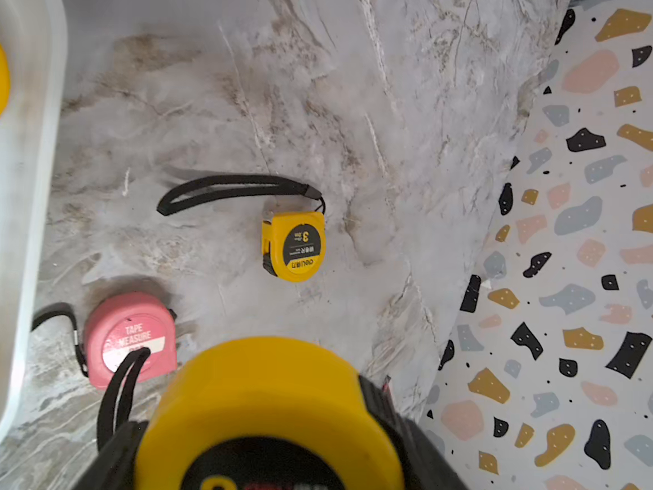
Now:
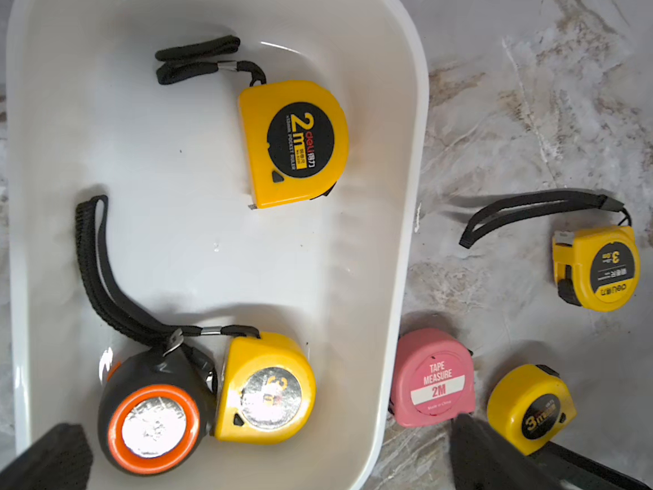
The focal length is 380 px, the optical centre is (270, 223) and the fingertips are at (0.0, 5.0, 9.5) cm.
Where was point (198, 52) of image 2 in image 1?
out of view
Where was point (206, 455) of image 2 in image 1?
out of view
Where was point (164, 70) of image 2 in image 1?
out of view
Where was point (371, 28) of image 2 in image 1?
out of view
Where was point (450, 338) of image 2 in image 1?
[153, 302]
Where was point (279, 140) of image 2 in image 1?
out of view
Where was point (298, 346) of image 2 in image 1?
out of view
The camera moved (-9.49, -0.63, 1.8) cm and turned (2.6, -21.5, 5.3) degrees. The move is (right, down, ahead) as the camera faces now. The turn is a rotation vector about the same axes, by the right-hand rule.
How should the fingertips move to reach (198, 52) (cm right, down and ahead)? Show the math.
Same point in image 1: out of view, so can't triangulate
Depth ≈ 19.3 cm
Right of the camera ≈ -3.6 cm
Down from the camera ≈ -8.2 cm
Offset = (right, down, depth) − fingertips = (-3.6, -8.2, 19.3) − (0.0, 5.0, 9.5) = (-3.6, -13.2, 9.8) cm
Would the fingertips close on that exact spot? no
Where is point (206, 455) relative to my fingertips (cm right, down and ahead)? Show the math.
Same point in image 1: out of view, so can't triangulate
Depth ≈ 21.9 cm
Right of the camera ≈ -3.7 cm
Down from the camera ≈ 12.5 cm
Offset = (right, down, depth) − fingertips = (-3.7, 12.5, 21.9) − (0.0, 5.0, 9.5) = (-3.7, 7.5, 12.4) cm
Would the fingertips close on that exact spot? no
